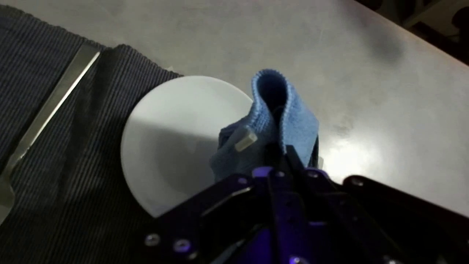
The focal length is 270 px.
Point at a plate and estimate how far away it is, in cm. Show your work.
Location: (194, 105)
Edges: (143, 207), (206, 76)
Apparent span = √((206 − 143)² + (207 − 76)²) = 145 px
Real span ≈ 13.1 cm
Distance = focal length × real span ÷ apparent span = 270 × 13.1 ÷ 145 = 24.4 cm
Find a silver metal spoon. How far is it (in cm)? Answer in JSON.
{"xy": [87, 55], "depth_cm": 24.2}
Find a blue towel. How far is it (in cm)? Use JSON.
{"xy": [279, 121], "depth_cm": 16.3}
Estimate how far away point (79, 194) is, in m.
0.214
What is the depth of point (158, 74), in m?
0.258
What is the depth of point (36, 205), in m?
0.208
